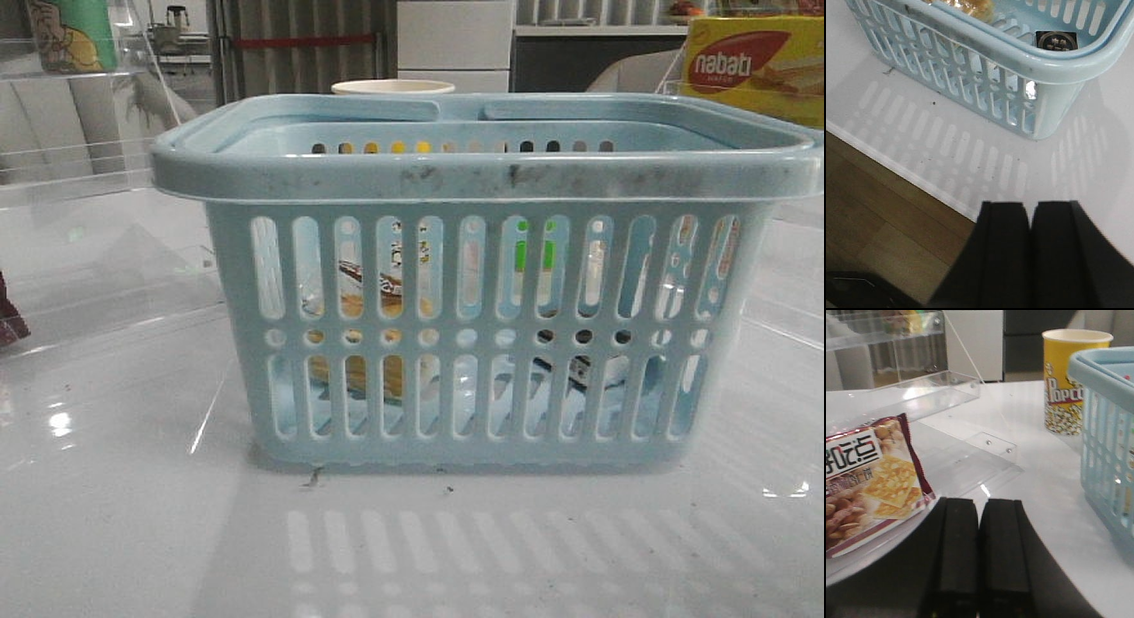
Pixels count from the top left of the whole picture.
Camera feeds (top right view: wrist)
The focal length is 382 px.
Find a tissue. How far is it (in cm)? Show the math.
Pixel: (1055, 42)
Opposite edges: (1035, 41), (1076, 41)
Apparent size = 1076 - 1035 = 41 px
Actual size: about 5.3 cm
Depth = focal length * actual size / apparent size = 382 * 5.3 / 41 = 49.4 cm
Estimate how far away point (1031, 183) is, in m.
0.426
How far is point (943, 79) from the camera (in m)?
0.420
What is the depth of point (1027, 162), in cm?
43.8
